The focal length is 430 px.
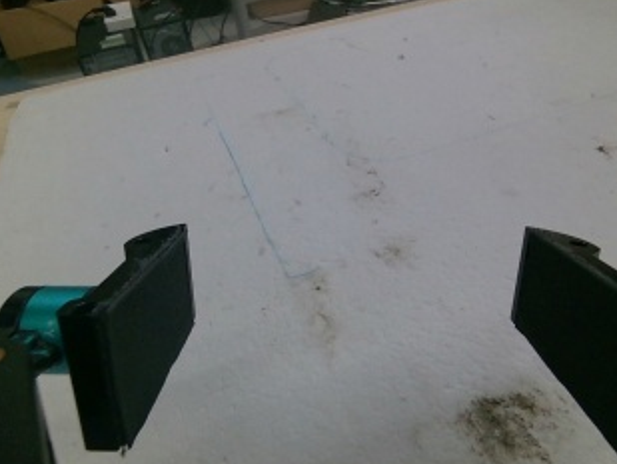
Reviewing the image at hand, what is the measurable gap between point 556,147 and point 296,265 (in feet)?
0.50

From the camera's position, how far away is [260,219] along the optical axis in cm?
20.9

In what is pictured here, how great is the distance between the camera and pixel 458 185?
212 millimetres

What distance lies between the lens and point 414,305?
0.16 m

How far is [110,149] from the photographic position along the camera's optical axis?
27.2cm

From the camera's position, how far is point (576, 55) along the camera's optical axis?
301 millimetres

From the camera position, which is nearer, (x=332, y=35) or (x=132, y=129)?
(x=132, y=129)

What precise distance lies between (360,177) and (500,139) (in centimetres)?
8.3

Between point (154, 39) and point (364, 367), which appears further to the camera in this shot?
point (154, 39)

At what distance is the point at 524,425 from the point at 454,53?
278 mm

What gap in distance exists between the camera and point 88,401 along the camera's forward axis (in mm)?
68

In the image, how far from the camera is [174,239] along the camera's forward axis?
0.09 metres

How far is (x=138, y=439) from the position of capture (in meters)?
0.14

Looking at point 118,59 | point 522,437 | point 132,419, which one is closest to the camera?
point 132,419

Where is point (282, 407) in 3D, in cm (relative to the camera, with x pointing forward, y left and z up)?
(14.0, 0.8, -5.7)

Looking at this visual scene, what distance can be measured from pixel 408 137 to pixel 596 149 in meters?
0.10

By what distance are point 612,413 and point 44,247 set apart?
0.23 m

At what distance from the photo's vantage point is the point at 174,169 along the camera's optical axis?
24.8 cm

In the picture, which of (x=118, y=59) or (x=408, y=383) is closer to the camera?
(x=408, y=383)

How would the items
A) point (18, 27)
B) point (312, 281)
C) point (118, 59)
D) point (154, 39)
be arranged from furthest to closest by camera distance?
point (18, 27)
point (154, 39)
point (118, 59)
point (312, 281)

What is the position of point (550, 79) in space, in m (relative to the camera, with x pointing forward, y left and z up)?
(0.280, -0.158, 0.100)

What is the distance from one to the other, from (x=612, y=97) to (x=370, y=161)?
0.513ft

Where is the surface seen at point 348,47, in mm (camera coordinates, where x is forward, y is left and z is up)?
(350, -32, 150)
